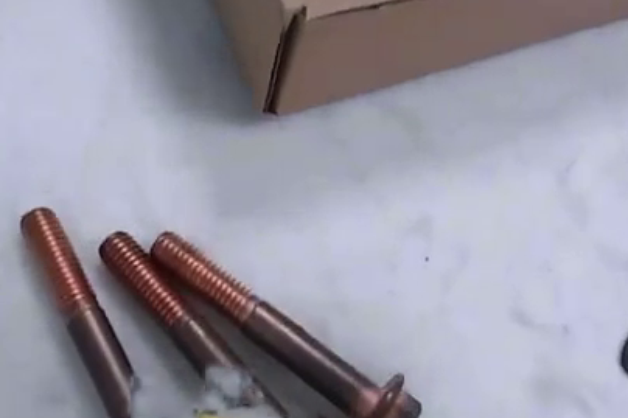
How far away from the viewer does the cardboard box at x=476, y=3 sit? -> About 6.8 in.
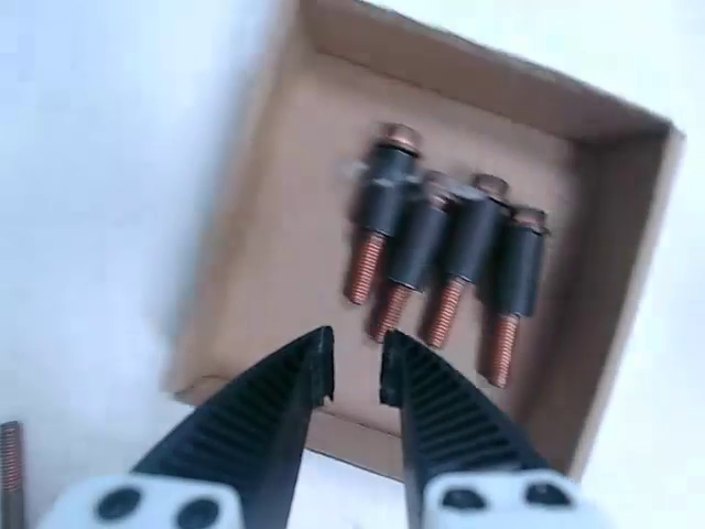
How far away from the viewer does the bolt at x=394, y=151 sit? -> About 8.0 in.
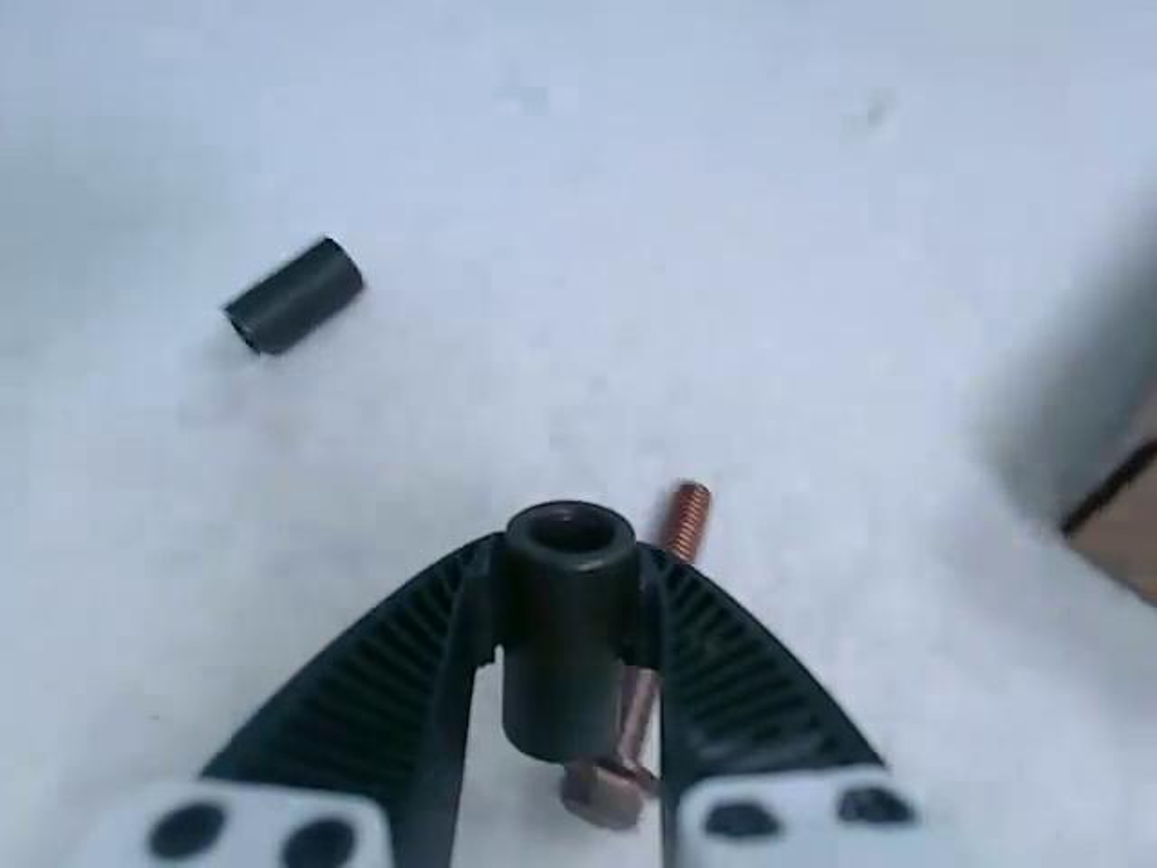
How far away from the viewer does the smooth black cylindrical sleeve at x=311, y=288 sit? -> About 8.5 in.
